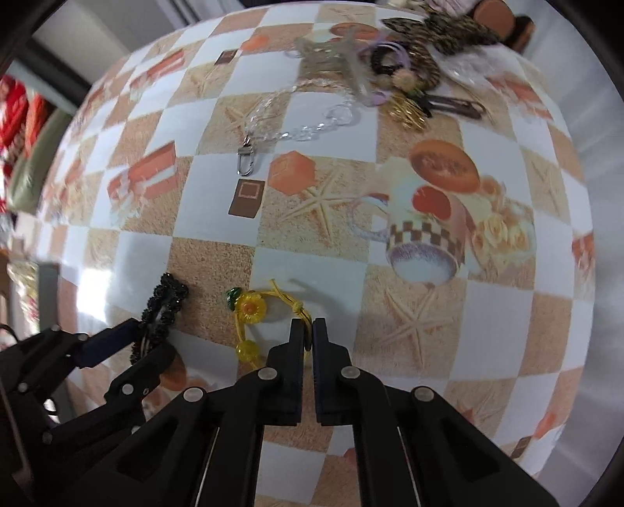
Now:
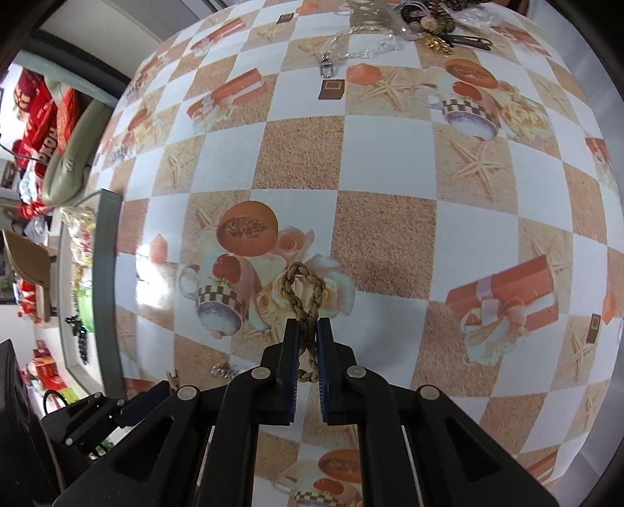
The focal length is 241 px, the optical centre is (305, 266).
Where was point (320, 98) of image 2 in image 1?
[231, 211]
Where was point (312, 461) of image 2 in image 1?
out of view
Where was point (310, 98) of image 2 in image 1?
[220, 209]
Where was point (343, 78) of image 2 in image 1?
[264, 179]
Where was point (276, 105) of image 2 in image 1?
[184, 212]
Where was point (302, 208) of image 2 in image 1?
[205, 360]
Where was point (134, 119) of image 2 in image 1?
[70, 169]
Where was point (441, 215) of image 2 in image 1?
hidden
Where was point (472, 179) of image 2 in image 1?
[399, 345]
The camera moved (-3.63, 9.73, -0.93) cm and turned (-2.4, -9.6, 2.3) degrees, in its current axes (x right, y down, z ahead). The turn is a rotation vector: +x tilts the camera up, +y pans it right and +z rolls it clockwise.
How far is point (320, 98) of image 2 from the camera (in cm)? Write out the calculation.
Match in image 1: (231, 211)
Lens distortion: too large to triangulate
Estimated depth: about 16.1 cm
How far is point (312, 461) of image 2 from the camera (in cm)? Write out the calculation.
Match in image 1: out of view, so can't triangulate
Estimated depth: about 14.8 cm
